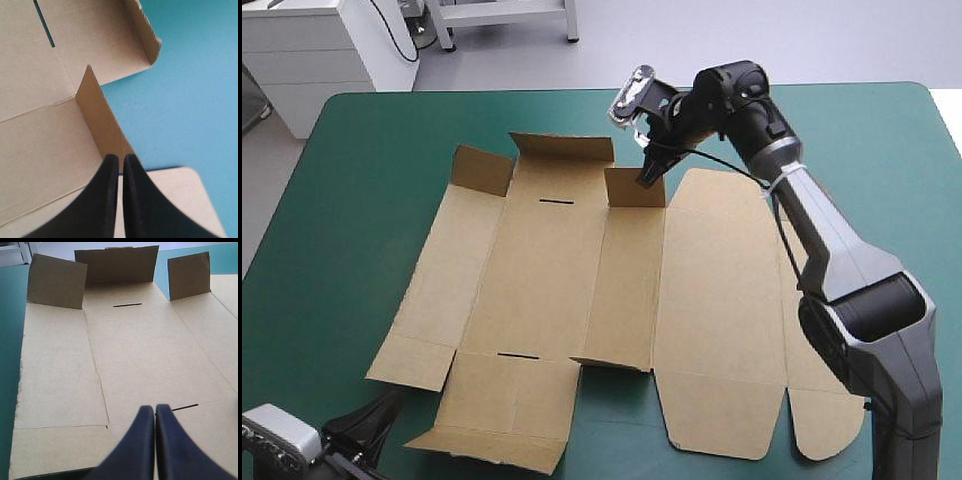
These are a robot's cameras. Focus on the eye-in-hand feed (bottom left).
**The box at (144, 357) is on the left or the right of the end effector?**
left

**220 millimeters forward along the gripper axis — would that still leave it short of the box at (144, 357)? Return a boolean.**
true

